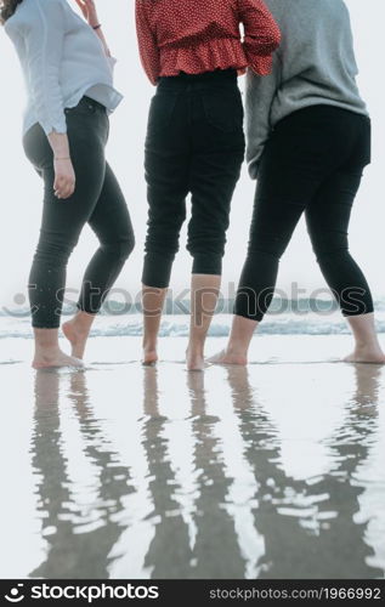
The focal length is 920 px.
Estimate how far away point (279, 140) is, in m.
3.449
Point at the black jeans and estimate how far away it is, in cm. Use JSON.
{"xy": [77, 214], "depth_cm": 343.9}
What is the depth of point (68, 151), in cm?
340.3
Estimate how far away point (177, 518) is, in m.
1.792
